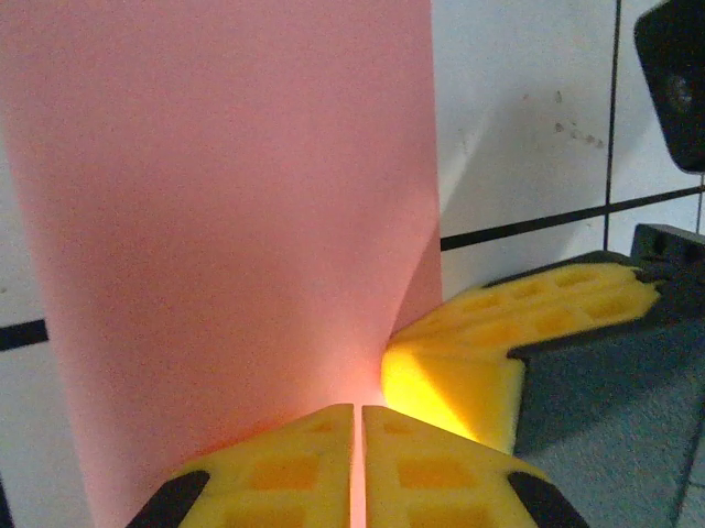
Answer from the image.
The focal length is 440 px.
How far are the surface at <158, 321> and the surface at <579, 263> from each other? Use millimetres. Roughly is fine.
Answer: 109
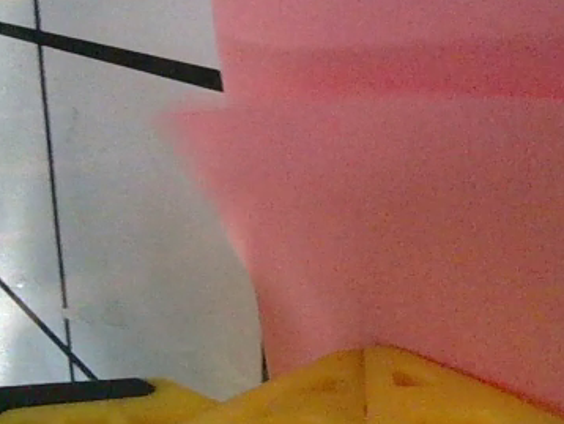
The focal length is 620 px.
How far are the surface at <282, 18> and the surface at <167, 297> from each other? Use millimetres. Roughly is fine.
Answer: 77
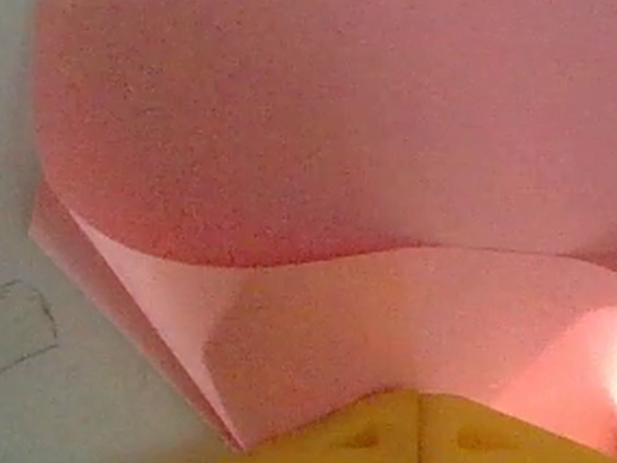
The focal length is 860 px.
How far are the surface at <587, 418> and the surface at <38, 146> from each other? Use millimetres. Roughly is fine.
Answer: 74
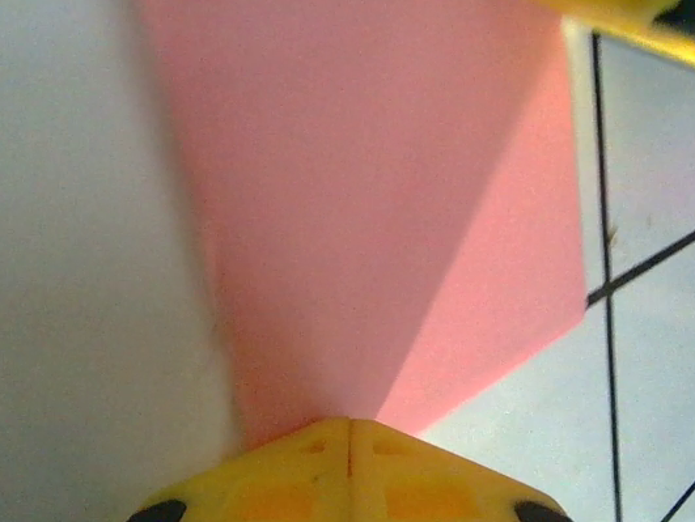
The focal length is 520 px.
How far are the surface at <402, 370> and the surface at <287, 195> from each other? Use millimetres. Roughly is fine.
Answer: 43
